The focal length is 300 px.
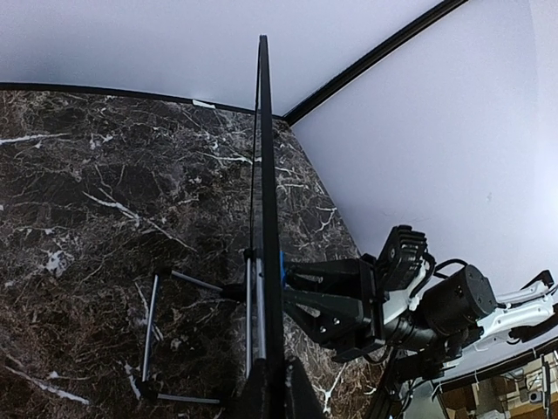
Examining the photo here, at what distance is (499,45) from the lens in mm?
560

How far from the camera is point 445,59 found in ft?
2.158

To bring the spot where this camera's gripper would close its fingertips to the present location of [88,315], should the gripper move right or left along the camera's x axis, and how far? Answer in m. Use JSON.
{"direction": "left", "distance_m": 0.185}

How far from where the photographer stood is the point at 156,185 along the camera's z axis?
398 mm

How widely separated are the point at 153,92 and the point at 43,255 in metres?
0.381

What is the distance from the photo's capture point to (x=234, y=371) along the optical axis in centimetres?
34.1

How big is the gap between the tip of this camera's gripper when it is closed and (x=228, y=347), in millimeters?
294

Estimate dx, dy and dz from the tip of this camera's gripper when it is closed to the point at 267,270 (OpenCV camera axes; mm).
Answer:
(-4, -33, 12)

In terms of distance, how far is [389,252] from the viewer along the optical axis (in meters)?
0.227

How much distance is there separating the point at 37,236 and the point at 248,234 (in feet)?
1.069

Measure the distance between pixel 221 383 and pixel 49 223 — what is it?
27.0 centimetres

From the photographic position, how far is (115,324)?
266 millimetres

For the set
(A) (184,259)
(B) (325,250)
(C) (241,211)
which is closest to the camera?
(A) (184,259)

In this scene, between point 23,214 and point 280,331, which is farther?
point 23,214

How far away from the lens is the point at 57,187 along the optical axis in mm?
281

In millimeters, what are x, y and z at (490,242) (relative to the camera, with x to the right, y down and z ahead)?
(593, 85, 657)

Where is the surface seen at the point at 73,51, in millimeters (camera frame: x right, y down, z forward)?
(-279, -224, 317)

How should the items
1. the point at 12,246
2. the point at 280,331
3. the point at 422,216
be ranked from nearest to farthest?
1. the point at 280,331
2. the point at 12,246
3. the point at 422,216

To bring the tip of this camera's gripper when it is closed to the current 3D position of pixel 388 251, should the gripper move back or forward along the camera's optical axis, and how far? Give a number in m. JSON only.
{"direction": "forward", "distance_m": 0.137}

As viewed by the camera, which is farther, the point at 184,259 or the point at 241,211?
the point at 241,211

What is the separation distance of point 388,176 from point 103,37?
0.757m

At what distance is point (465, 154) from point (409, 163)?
6.42 inches

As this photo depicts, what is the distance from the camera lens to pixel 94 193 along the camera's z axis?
31.7 cm

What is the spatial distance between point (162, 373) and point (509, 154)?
872 millimetres

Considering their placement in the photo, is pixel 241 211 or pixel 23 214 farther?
pixel 241 211

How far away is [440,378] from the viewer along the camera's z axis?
742mm

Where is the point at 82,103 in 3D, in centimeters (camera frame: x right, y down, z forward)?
(-27.1, -15.4, 35.2)
